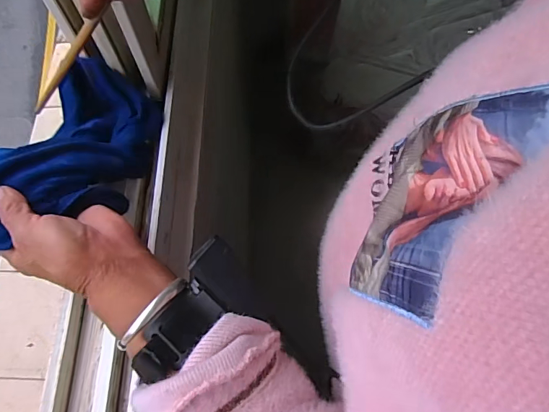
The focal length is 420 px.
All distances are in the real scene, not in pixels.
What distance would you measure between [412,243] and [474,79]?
99mm

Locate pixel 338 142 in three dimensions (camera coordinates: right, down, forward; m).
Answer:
(0.175, -0.175, 1.152)

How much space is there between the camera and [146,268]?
291 mm

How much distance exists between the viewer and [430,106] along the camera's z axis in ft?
0.804

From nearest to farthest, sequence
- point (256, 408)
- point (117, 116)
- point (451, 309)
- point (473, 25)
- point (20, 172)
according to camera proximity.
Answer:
1. point (451, 309)
2. point (256, 408)
3. point (20, 172)
4. point (117, 116)
5. point (473, 25)

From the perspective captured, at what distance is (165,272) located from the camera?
0.299 meters

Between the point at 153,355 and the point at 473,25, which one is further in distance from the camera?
the point at 473,25

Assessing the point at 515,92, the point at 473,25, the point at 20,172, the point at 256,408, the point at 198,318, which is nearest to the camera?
the point at 515,92

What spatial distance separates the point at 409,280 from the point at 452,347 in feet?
0.119

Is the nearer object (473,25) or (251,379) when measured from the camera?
(251,379)

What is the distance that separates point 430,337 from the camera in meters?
0.145

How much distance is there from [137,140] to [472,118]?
12.03 inches

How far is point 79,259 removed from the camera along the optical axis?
0.269 meters

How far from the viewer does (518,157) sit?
170 mm

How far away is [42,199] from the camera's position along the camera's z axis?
31.4 cm

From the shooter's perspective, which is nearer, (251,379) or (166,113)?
(251,379)

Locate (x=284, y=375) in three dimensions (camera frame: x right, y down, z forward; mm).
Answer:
(6, 112, 280)

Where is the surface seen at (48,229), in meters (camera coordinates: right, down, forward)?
(-0.150, 0.015, 0.270)

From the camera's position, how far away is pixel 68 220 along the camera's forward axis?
0.290m

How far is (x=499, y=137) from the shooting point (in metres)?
0.178

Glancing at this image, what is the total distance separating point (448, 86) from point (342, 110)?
0.854 metres

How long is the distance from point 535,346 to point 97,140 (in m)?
0.390

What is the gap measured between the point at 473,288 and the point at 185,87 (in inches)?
15.79
